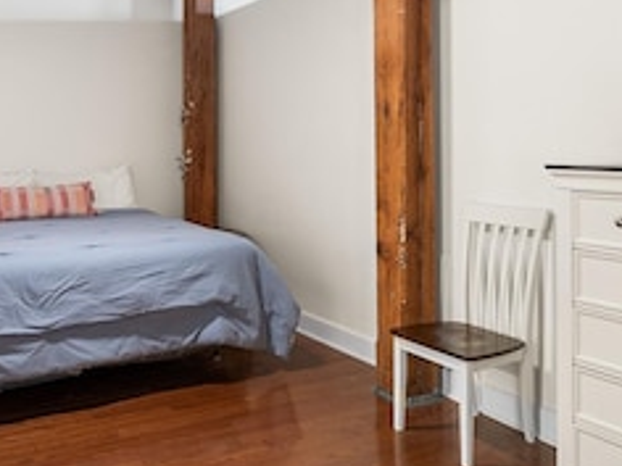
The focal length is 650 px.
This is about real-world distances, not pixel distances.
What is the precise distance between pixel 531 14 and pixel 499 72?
0.91 ft

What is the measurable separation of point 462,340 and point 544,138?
0.90 m

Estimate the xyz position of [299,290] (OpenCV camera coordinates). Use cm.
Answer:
(-12, 35, 442)

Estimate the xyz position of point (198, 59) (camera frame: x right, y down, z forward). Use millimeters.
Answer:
(-912, -1398, 4993)

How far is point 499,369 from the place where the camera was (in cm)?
321

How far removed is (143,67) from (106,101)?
0.41 m

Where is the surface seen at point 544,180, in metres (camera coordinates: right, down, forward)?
(0.93, -0.24, 2.89)

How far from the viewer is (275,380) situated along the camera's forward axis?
3.58 metres

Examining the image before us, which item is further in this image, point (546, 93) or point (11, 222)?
point (11, 222)

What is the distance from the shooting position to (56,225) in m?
3.97

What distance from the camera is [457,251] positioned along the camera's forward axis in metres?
3.26

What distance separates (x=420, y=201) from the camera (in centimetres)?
315

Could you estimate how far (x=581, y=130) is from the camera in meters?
2.74

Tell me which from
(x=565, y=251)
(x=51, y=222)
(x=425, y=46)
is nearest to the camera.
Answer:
(x=565, y=251)

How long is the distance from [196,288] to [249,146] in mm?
1832

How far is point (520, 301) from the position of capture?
297 centimetres

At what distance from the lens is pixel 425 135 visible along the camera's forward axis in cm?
310

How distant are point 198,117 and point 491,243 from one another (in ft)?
9.20

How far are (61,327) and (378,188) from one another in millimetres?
1614

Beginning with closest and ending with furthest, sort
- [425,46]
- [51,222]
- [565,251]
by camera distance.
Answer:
[565,251] → [425,46] → [51,222]

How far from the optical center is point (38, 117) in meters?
4.64
